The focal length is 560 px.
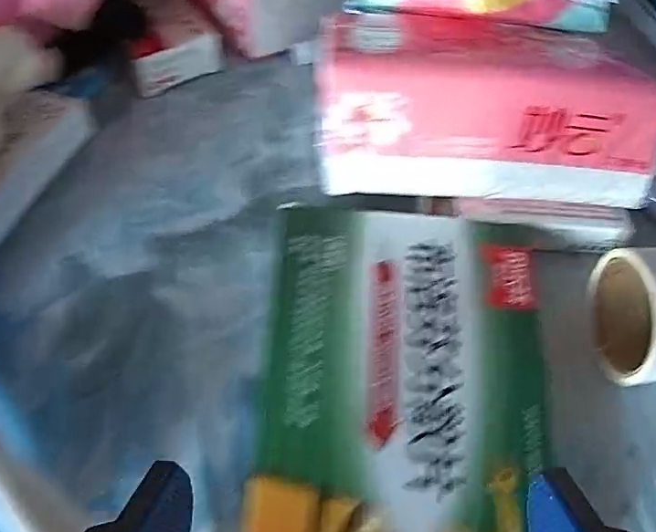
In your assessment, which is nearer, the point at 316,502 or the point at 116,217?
the point at 316,502

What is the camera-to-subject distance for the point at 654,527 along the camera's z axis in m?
0.145

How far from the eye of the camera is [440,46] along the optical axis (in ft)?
0.535

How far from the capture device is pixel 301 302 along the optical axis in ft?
0.561

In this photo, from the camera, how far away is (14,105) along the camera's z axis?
20.8 centimetres

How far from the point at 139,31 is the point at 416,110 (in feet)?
0.513

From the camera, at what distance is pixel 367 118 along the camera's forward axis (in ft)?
0.538

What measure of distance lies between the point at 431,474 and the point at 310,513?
34mm

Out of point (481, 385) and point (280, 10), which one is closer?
point (481, 385)

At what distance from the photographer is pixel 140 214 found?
213 mm

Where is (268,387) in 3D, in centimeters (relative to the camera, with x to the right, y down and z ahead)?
(-1.7, 3.4, 15.5)

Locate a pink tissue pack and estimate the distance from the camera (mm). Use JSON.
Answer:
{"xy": [494, 119], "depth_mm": 162}

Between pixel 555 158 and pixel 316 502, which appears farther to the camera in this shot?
pixel 555 158

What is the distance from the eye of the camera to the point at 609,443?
0.161 meters

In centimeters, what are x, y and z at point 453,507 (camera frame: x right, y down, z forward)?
(3.3, 6.3, 13.6)

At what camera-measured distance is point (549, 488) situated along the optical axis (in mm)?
96

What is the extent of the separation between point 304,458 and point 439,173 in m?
0.096

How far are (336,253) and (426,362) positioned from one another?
46 mm
